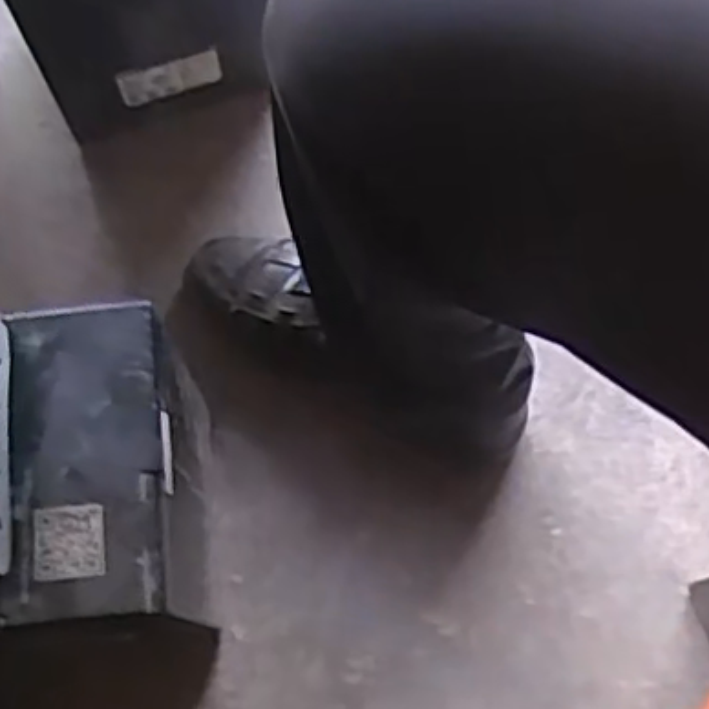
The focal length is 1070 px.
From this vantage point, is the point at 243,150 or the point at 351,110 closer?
the point at 351,110

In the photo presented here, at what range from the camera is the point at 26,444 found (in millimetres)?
527

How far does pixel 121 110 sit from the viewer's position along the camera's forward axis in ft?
2.638

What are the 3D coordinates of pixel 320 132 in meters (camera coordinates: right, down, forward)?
(-0.013, -0.083, 0.398)

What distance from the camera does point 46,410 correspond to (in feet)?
1.744

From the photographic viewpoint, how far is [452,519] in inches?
30.27

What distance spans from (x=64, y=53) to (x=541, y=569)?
1.606 ft

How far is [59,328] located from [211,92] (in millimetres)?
328

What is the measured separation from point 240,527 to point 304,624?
0.079 m

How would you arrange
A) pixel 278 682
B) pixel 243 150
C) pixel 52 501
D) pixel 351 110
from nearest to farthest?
1. pixel 351 110
2. pixel 52 501
3. pixel 278 682
4. pixel 243 150

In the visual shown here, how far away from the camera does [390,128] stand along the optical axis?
39.7cm

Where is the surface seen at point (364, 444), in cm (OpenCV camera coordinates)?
(0.7, 6.4, 77.4)

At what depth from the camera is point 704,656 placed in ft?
2.467

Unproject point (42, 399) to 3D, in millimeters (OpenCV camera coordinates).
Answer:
(-156, 22, 534)

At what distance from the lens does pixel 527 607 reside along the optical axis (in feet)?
2.491

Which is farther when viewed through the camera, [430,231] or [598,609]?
[598,609]

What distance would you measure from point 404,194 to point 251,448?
15.52 inches

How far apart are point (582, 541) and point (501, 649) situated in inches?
3.63

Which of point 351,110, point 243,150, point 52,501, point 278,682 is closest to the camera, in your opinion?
point 351,110

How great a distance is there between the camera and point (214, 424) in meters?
0.778

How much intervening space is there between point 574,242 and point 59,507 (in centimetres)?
27.2

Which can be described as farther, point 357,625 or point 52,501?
point 357,625

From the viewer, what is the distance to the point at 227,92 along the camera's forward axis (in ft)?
2.661
